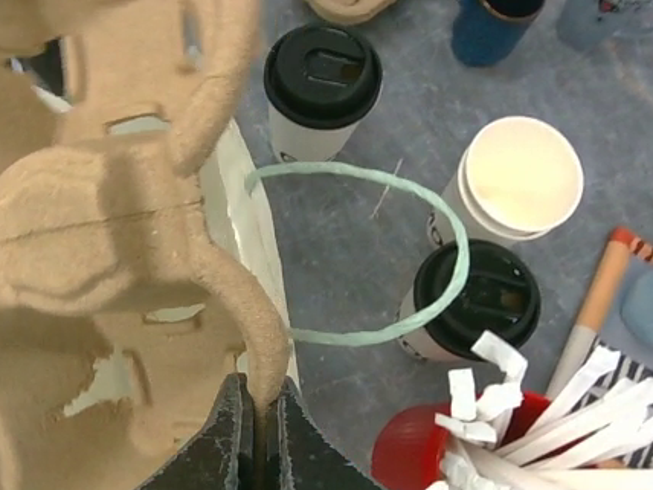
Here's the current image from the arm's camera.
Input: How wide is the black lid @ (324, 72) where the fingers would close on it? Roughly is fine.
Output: 3 inches.
